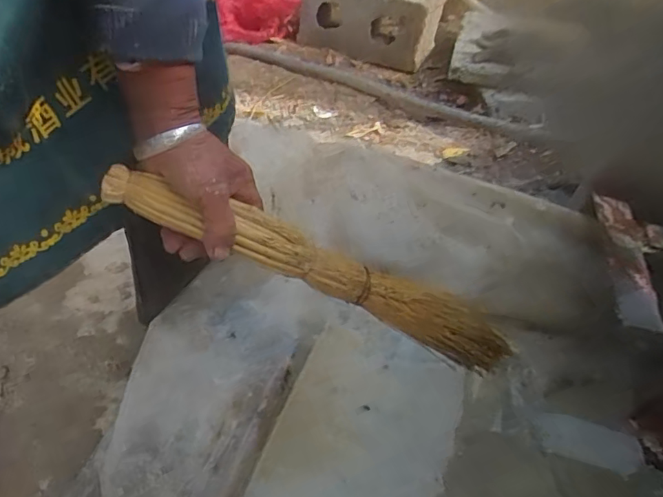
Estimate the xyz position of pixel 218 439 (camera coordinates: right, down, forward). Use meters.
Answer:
(-0.144, 0.241, 0.651)

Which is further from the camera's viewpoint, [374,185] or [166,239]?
[374,185]

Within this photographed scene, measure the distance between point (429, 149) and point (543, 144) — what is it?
256 mm

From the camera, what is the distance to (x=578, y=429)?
0.812m

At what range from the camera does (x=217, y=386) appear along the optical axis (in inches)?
27.41

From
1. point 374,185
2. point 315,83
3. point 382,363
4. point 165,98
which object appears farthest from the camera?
point 315,83

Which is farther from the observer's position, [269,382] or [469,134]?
[469,134]

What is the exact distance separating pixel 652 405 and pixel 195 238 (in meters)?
0.472

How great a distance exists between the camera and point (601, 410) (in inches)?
30.83

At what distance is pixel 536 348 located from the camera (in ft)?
2.821

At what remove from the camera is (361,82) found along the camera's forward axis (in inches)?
57.83

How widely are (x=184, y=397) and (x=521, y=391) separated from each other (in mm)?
488

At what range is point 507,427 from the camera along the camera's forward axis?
759 mm

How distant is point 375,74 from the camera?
1.499 m

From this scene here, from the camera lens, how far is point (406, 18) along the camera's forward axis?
142.6 centimetres

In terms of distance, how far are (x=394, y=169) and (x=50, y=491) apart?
2.315 feet

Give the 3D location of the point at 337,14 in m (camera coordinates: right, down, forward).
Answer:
(0.014, -0.663, 1.504)

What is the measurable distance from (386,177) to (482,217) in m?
0.176

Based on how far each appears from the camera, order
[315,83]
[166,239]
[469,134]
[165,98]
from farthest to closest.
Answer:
1. [315,83]
2. [469,134]
3. [166,239]
4. [165,98]

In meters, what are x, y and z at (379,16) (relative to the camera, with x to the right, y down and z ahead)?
(0.128, -0.632, 1.461)

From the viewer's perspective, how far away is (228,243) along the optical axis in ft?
1.314

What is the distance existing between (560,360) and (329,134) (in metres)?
0.736
